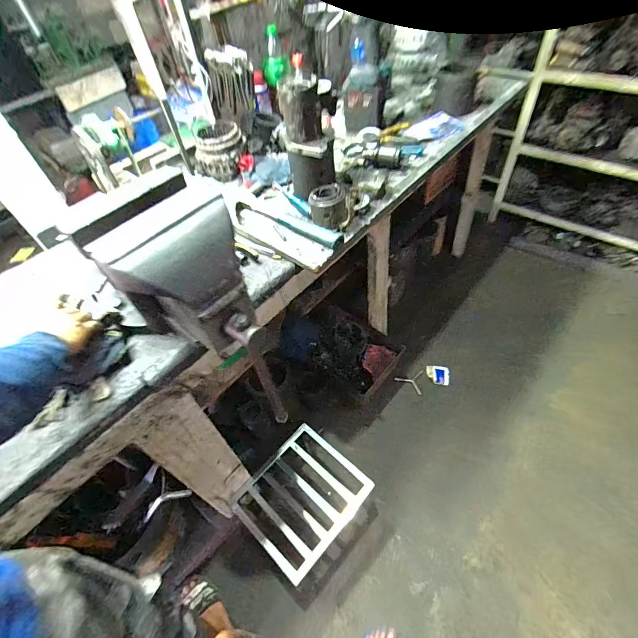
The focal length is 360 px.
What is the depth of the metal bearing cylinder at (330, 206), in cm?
82.5
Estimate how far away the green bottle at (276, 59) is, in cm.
105.0
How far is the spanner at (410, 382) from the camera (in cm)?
152.7
